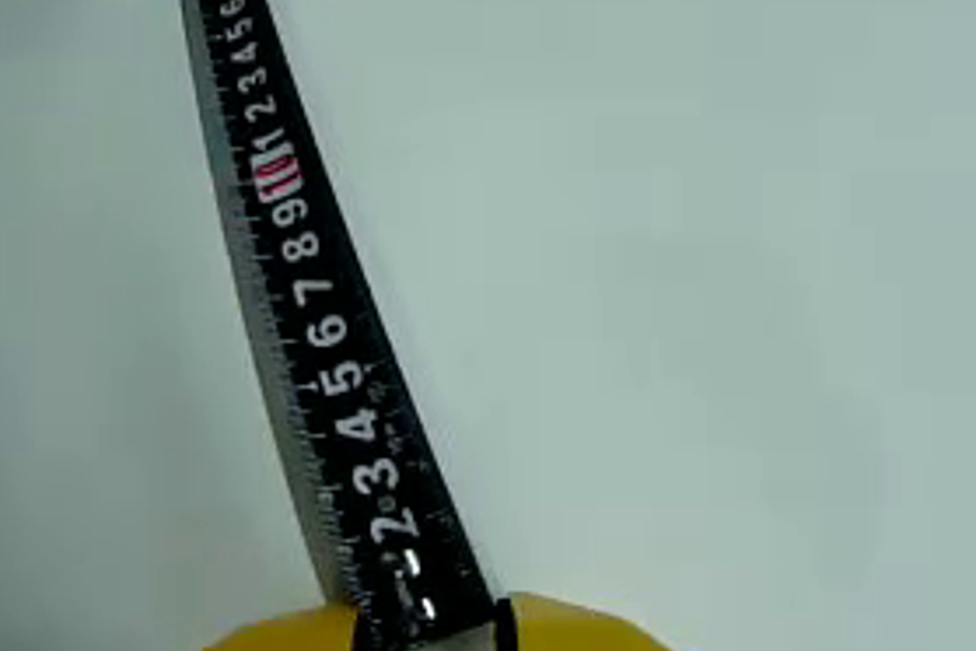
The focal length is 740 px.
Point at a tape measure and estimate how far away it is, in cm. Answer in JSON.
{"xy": [383, 533], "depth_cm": 12.6}
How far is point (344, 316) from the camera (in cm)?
14.6
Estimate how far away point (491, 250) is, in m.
0.167
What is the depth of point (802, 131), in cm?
19.3
